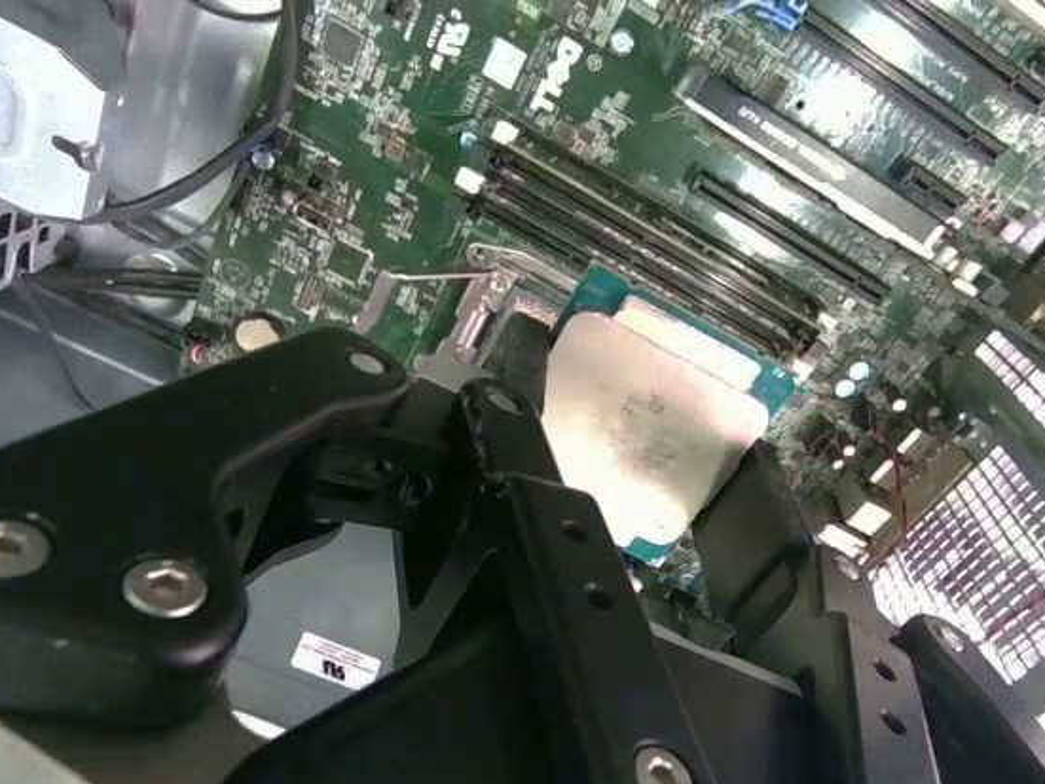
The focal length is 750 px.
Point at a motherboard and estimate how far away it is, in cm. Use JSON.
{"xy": [818, 181], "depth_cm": 21.5}
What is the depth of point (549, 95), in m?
0.270
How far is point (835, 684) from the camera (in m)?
0.089
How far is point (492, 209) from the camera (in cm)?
28.8
